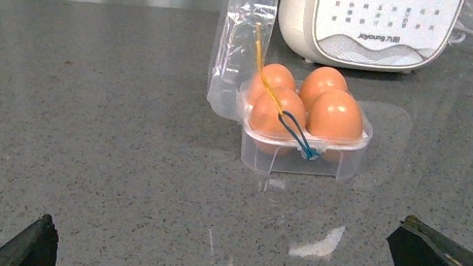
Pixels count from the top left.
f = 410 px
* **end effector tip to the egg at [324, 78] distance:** 11 inches
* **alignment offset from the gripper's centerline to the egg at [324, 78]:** 4 inches to the right / 2 inches down
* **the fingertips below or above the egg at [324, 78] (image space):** below
